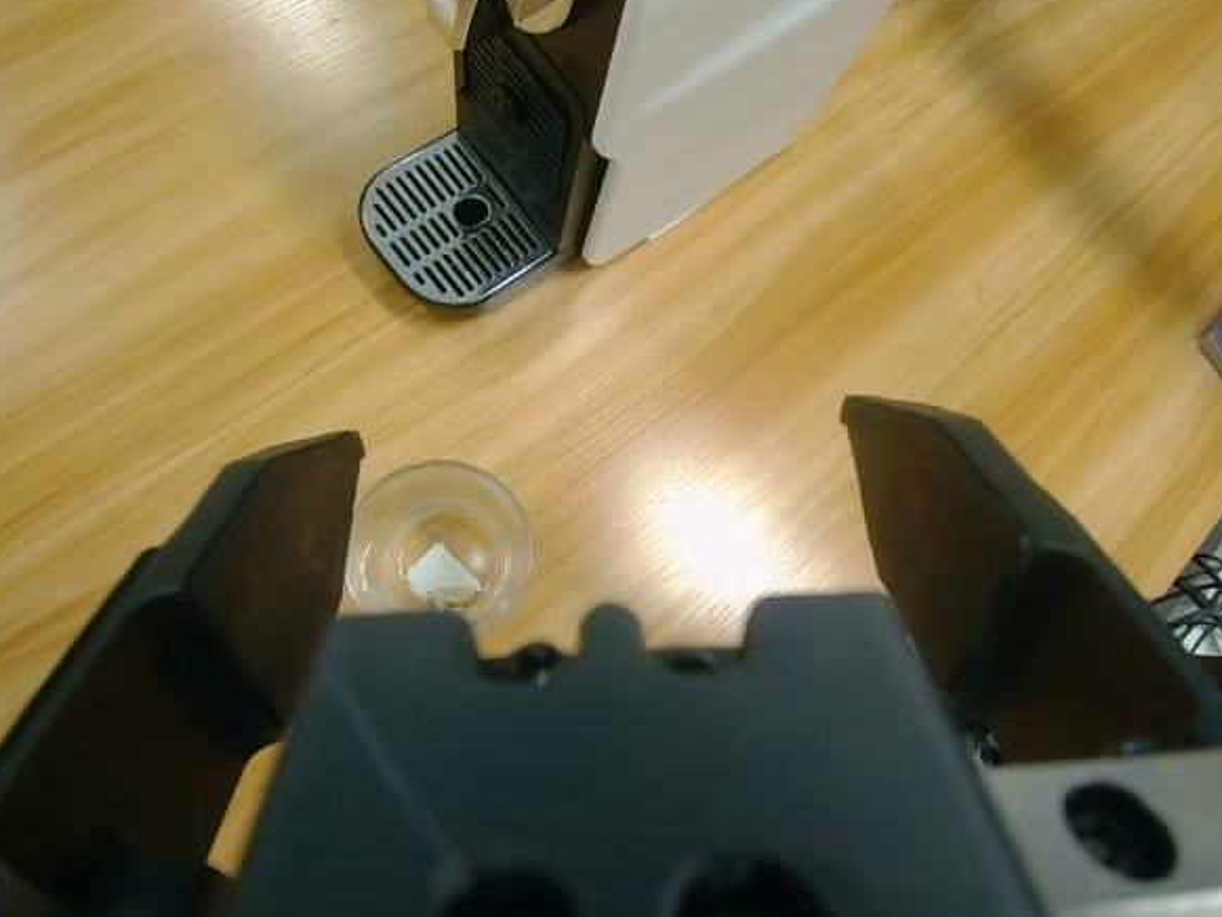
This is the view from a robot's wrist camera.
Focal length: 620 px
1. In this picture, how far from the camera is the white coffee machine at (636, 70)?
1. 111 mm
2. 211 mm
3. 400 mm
2
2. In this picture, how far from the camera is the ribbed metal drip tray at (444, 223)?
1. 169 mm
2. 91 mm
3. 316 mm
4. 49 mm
3
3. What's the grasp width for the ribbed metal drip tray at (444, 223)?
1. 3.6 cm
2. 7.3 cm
2
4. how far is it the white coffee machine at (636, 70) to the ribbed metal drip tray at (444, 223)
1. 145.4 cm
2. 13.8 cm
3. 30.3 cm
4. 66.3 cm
2
